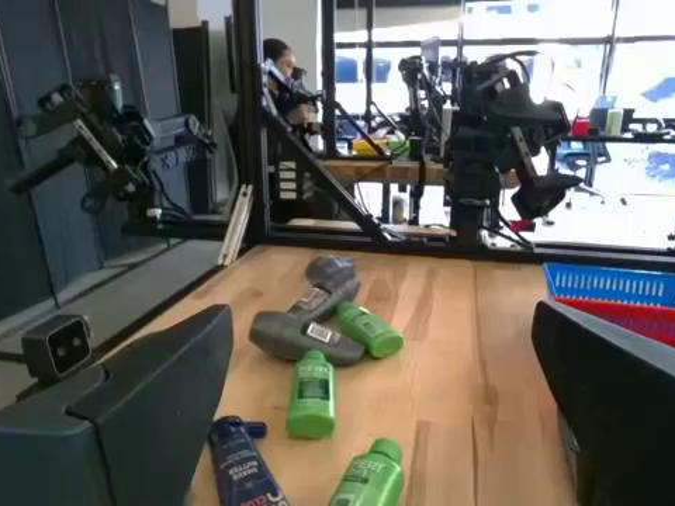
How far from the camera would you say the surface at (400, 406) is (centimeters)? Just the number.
38.4

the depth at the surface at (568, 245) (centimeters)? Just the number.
73.6

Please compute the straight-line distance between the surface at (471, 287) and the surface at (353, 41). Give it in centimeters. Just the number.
290.3

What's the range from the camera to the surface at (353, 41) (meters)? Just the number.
3.113

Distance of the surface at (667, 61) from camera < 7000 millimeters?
yes

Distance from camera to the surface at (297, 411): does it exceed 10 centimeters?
yes

